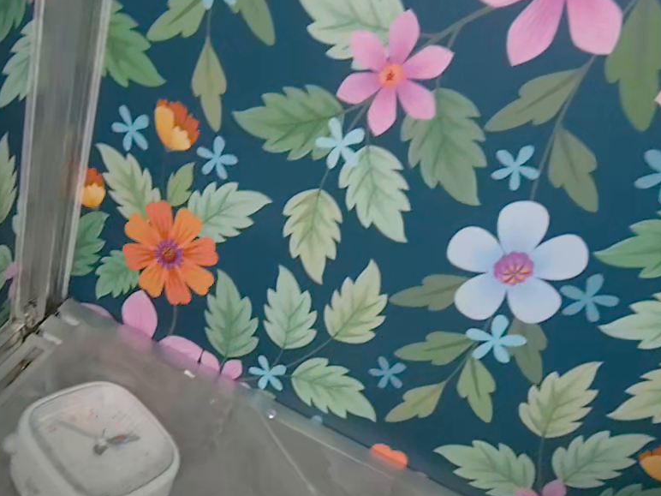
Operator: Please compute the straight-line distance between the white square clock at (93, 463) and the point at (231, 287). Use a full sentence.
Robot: From the white square clock at (93, 463) to the point at (231, 287) it is 19.0 centimeters.
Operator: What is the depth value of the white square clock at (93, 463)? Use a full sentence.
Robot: The distance from the camera to the white square clock at (93, 463) is 32.6 centimeters.
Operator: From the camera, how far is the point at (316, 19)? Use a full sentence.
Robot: The z-distance from the camera to the point at (316, 19) is 39.9 centimeters.
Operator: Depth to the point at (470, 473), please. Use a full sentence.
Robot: The camera sees the point at (470, 473) at a depth of 51.2 centimeters.
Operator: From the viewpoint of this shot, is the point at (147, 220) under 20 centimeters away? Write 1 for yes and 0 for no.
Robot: 0
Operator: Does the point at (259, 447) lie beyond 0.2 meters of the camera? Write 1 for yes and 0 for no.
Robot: 1
